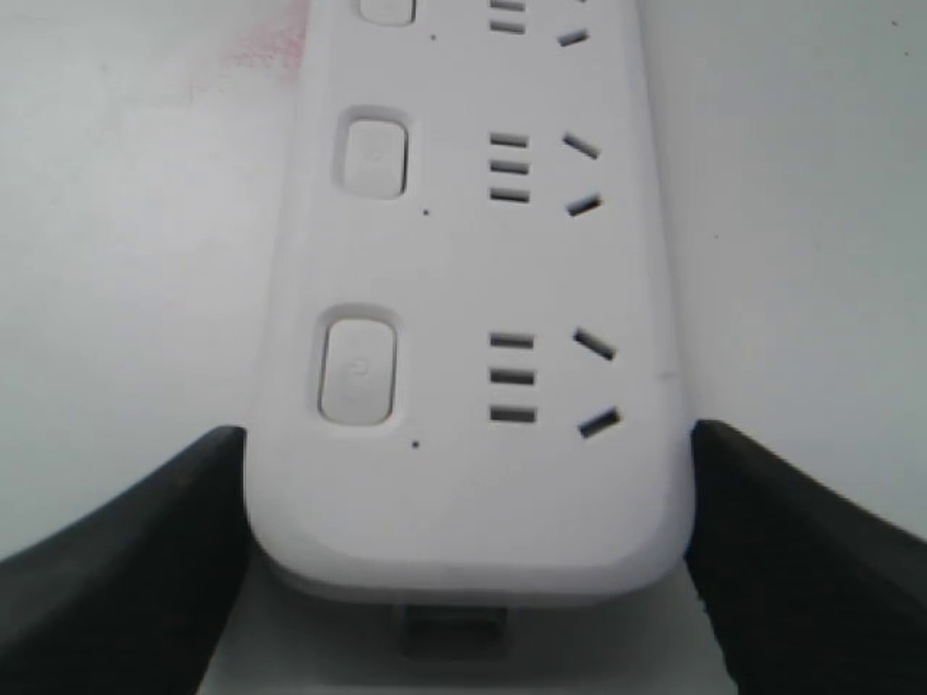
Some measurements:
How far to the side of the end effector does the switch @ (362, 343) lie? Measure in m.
0.017 metres to the left.
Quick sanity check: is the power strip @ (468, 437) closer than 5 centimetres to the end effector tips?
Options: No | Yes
Yes
